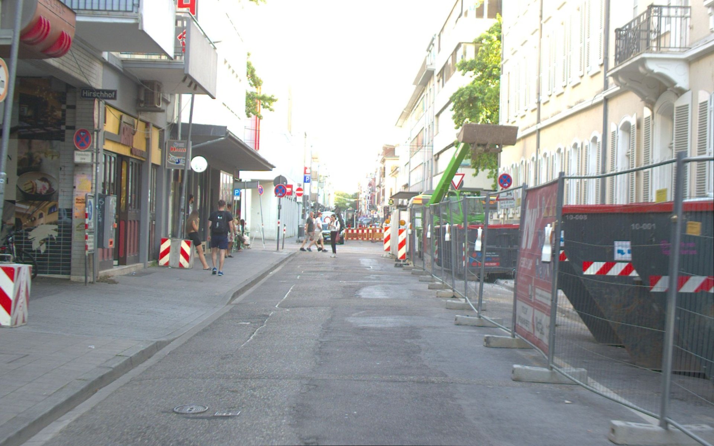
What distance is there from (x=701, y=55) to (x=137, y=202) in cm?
1302

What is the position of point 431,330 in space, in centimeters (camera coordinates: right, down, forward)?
(111, 161, 1838)

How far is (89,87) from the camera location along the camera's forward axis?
2465 cm

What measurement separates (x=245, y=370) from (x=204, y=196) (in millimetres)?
27431

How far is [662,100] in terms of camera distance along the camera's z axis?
90.9 feet

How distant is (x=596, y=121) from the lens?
36585mm

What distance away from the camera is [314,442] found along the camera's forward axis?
867 cm

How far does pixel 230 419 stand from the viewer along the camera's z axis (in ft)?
32.1

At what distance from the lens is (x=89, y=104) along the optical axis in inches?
975

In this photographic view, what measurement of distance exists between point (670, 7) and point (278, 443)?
21.7 m

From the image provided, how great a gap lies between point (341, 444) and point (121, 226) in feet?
55.3

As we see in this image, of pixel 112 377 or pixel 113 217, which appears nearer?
pixel 112 377

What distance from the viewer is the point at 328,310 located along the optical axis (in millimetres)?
22937

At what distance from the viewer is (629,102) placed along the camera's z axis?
32053 millimetres

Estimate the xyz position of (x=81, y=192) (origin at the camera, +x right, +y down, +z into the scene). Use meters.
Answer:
(-5.37, -0.51, 25.03)

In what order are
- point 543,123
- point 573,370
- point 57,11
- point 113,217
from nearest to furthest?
point 573,370 < point 57,11 < point 113,217 < point 543,123

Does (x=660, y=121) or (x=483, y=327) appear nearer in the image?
(x=483, y=327)

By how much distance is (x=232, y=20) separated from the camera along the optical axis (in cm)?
4532

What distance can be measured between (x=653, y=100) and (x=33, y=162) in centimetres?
1339

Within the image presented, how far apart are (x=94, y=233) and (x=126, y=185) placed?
4.12 m

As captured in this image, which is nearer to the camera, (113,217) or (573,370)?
(573,370)

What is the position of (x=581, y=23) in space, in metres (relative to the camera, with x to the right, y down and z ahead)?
(7.01, -6.01, 39.45)

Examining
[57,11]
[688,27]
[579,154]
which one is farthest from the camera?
[579,154]
